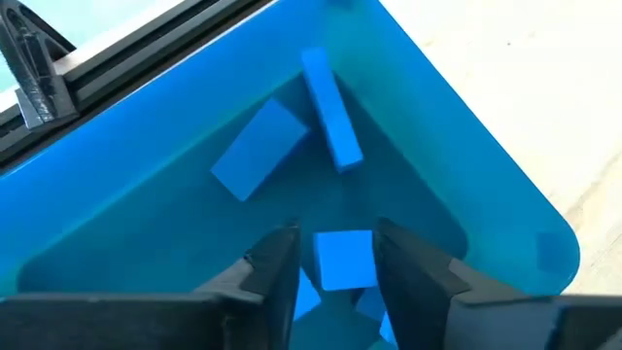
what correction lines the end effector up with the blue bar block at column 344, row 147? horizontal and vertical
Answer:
0.009 metres right, then 0.008 metres up.
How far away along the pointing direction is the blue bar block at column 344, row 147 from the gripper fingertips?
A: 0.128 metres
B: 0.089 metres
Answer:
B
